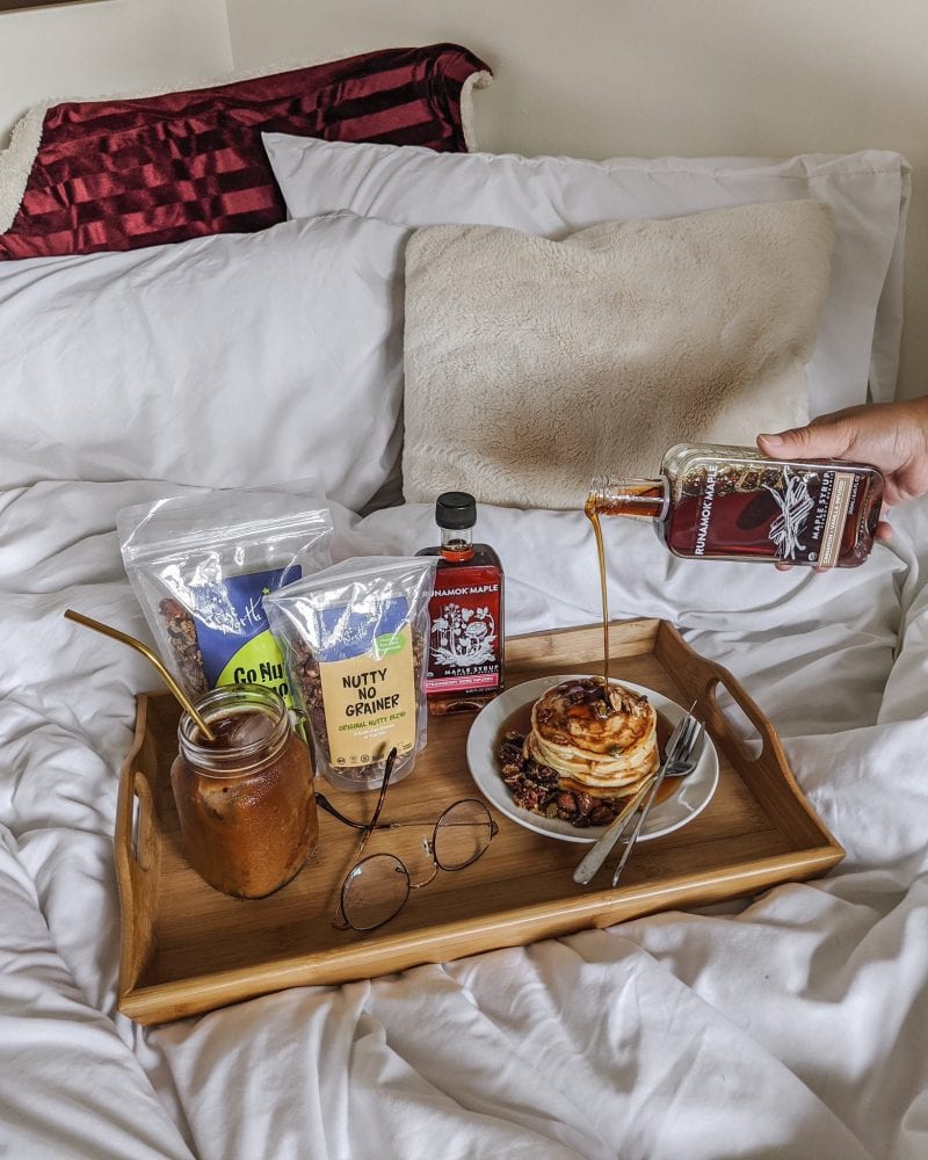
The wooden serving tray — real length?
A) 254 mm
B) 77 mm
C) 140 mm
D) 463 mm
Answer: D
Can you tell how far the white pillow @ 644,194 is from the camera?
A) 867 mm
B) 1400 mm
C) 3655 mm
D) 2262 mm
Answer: B
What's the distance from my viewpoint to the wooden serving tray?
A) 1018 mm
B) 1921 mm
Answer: A
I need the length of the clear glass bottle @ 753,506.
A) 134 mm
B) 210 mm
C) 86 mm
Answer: B
